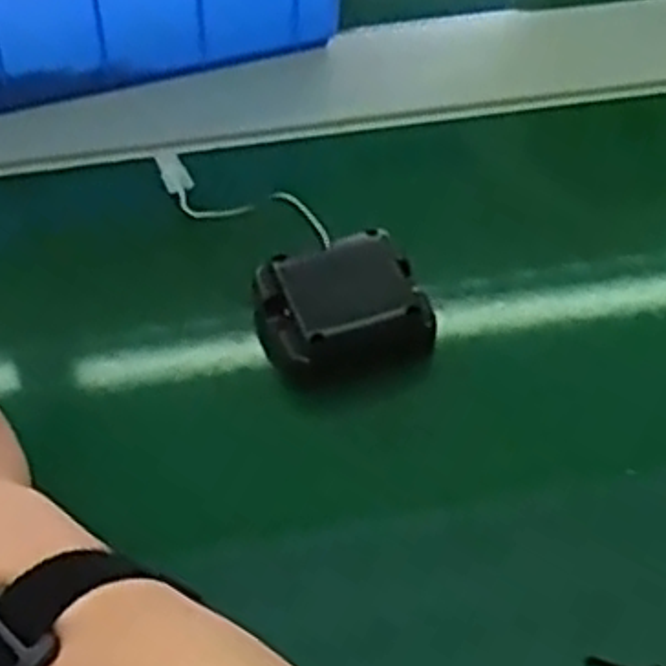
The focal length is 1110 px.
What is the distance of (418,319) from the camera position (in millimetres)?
505

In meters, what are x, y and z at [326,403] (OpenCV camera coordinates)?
(-0.003, 0.032, 0.501)

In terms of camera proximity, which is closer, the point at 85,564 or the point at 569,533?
the point at 85,564

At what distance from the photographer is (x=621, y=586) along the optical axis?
0.430m

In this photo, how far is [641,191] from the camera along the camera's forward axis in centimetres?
87.6

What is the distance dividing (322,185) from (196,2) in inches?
6.80

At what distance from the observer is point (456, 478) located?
0.480 m

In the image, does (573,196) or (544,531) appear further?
(573,196)

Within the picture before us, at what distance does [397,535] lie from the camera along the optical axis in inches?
17.89

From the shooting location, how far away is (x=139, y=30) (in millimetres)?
606

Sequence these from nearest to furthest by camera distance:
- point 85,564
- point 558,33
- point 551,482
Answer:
point 85,564, point 551,482, point 558,33

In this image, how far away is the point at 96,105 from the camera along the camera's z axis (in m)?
0.633

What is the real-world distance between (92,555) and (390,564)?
142 millimetres

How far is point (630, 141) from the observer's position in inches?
33.68

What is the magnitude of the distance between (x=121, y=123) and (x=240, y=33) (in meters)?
0.085

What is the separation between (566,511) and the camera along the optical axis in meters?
0.463

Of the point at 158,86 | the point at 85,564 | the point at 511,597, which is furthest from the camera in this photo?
the point at 158,86

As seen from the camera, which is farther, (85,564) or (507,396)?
(507,396)

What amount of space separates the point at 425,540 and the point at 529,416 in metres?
0.089

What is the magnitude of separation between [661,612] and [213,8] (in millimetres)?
392

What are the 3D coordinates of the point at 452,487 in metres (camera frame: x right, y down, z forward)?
(0.051, 0.067, 0.476)

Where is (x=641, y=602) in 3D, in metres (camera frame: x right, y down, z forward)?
(0.118, 0.104, 0.425)

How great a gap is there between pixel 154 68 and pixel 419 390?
25.2 cm
